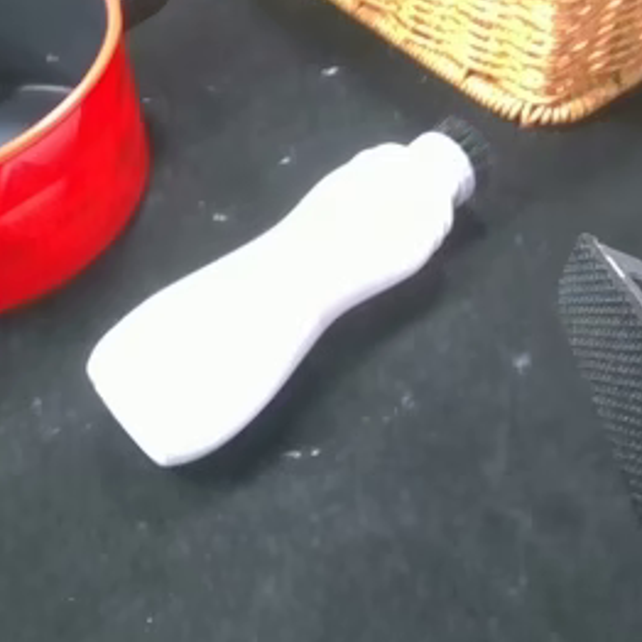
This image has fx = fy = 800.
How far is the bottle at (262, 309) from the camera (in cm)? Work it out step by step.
Real size ≈ 14.1 cm
Endpoints: (121, 423), (463, 149)
Size in the image = √((463 − 121)² + (423 − 149)²) = 438 px
Distance from the camera = focal length × real size / size in the image = 800 × 14.1 / 438 = 25.8 cm
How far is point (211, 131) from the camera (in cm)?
33.1
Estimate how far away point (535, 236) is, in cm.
27.1
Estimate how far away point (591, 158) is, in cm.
28.8
